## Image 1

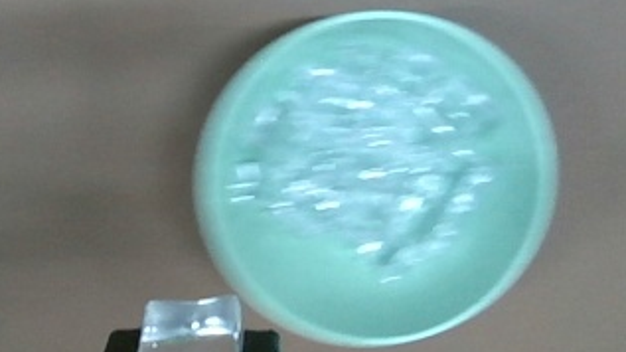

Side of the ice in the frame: left.
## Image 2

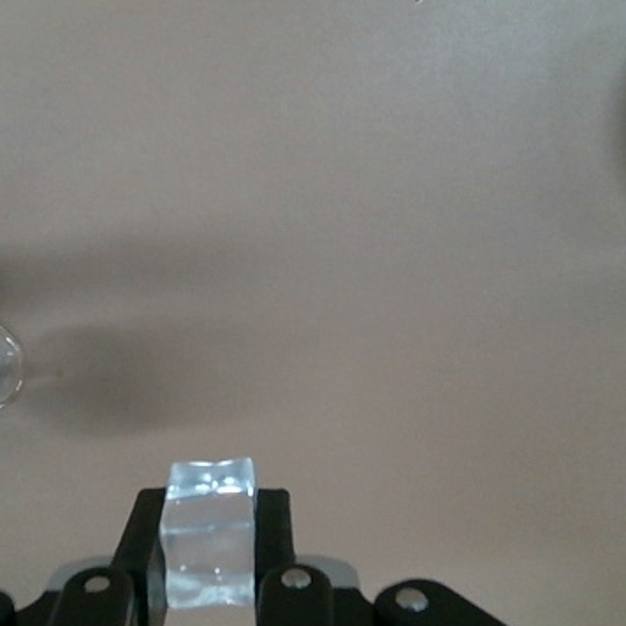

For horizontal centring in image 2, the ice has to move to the right.
